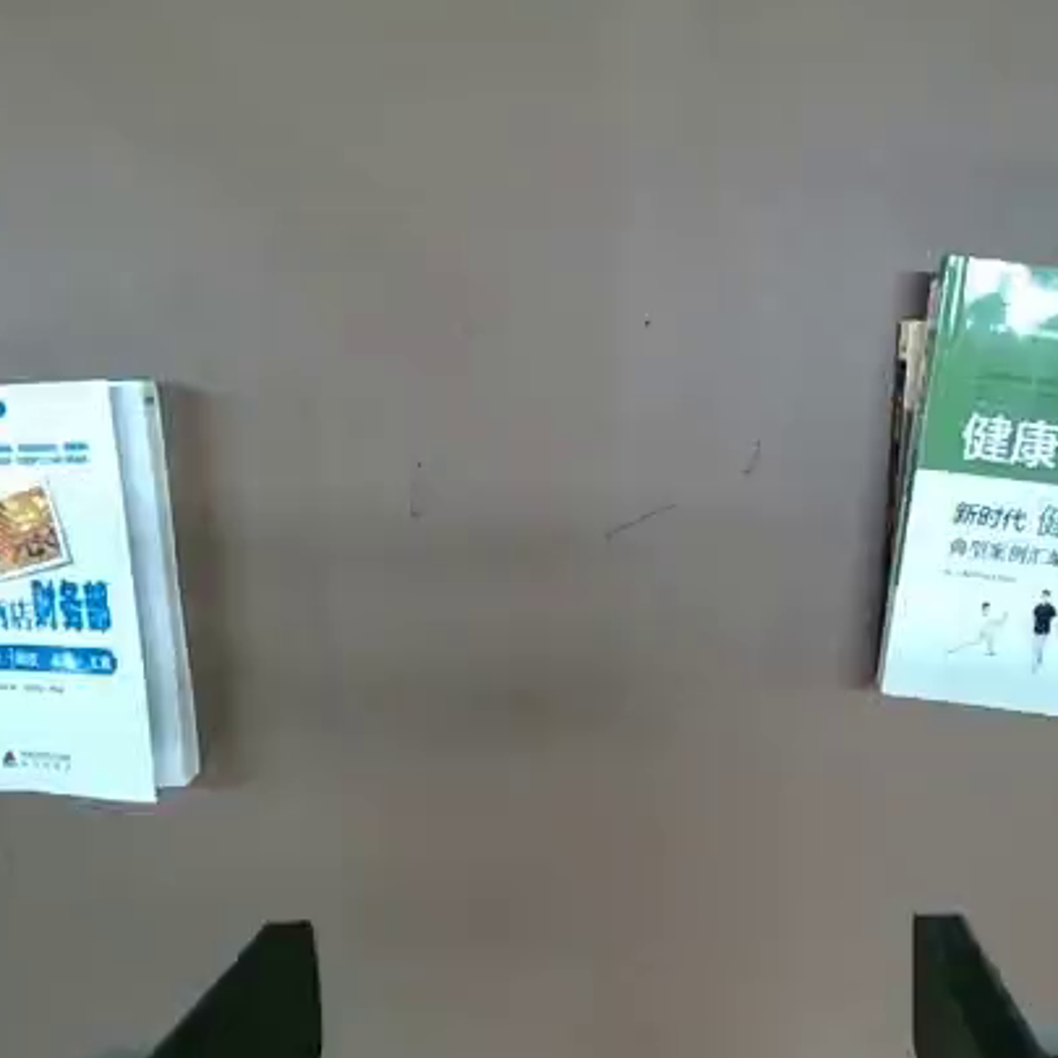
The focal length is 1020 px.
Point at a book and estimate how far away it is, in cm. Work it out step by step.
Position in the image: (16, 500)
Edge pixels: (3, 387), (47, 789)
Span in the image = sqrt((47 - 3)^2 + (789 - 387)^2) = 404 px
True span ≈ 23.1 cm
Depth = focal length * true span / span in the image = 1020 * 23.1 / 404 = 58.3 cm
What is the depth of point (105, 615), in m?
0.570
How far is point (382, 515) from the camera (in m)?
0.591
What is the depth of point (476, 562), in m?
0.595
